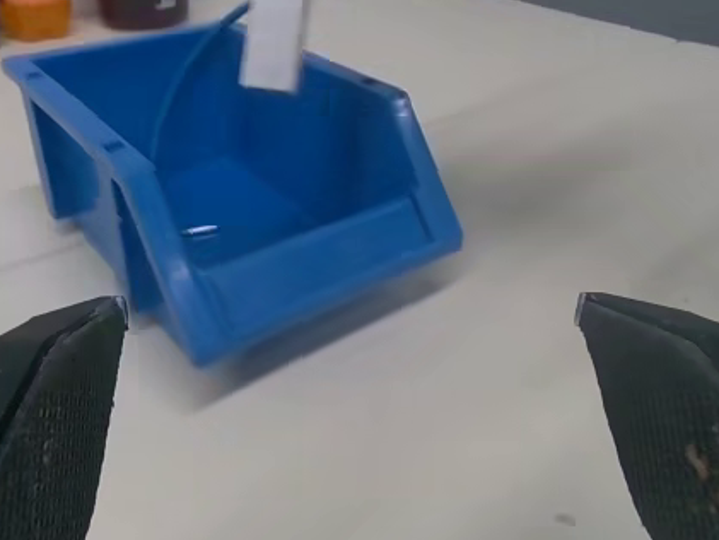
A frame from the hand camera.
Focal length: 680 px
Q: How far back from the lens is the white coupler at (274, 31)? Give it in inches. Answer in a sentence.
A: The depth is 8 inches.
Q: How far back from the lens is the spot at (632, 388)? Give it in inches. Answer in a sentence.
A: The depth is 4 inches.
Q: How far back from the lens is the spot at (692, 440)? Give it in inches. Answer in a sentence.
A: The depth is 3 inches.
Q: How far back from the lens is the spot at (110, 308)? Give it in inches. Answer in a sentence.
A: The depth is 4 inches.
Q: How far back from the lens is the spot at (52, 460)? Give it in inches. Answer in a sentence.
A: The depth is 3 inches.
Q: How far back from the lens is the spot at (19, 19)? Give it in inches. Answer in a sentence.
A: The depth is 22 inches.
Q: What's the straight distance from the spot at (692, 440) over to the spot at (52, 460)? Give it in inches. Tell me briefly.
A: Just about 3 inches.
